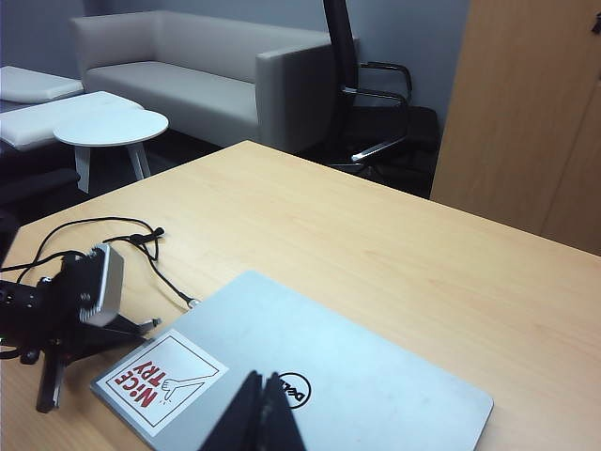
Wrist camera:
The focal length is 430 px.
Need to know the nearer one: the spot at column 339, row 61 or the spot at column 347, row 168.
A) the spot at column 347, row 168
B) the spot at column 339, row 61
B)
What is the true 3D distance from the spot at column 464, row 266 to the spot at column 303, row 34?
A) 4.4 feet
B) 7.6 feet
B)
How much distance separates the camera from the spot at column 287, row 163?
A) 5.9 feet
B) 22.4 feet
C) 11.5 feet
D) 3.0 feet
D)
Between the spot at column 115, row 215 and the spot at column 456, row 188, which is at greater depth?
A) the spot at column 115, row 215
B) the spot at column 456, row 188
B)
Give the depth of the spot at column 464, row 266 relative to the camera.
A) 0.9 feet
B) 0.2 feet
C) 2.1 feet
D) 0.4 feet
C)
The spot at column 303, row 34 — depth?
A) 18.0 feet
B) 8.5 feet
B)
